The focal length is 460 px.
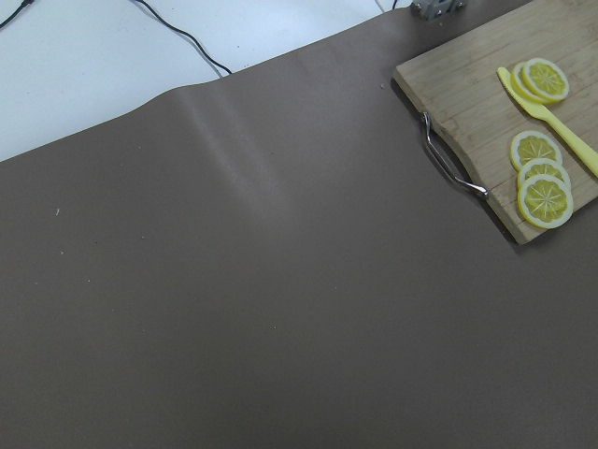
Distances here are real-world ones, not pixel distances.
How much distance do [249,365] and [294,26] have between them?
1.455 feet

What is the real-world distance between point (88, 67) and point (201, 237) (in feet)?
0.916

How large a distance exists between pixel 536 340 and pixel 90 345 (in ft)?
1.384

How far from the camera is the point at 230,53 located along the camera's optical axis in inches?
23.24

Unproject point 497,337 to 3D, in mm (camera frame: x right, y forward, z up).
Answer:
(156, 448, -110)

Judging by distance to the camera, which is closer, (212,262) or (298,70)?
(212,262)

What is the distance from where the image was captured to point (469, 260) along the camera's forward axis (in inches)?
18.55

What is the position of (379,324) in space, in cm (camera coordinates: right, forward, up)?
(3.9, 44.1, -9.6)

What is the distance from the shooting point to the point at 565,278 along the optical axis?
0.476 meters

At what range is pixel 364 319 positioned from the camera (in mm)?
441

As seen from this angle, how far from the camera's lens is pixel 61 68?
54.4 cm

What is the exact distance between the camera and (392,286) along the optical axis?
454mm

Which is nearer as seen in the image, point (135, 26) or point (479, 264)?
point (479, 264)

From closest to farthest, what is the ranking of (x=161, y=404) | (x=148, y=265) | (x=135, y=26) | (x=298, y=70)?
(x=161, y=404) → (x=148, y=265) → (x=298, y=70) → (x=135, y=26)

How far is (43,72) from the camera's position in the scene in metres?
0.539

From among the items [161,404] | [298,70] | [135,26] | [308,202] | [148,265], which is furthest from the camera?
[135,26]

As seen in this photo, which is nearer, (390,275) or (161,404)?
(161,404)

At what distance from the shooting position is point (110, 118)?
0.529 metres

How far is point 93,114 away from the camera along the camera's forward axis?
1.730 feet

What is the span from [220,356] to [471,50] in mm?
446

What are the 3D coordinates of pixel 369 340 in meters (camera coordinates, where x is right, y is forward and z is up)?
(0.029, 0.435, -0.110)

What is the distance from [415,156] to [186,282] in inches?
10.75

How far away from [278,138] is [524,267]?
0.962 ft
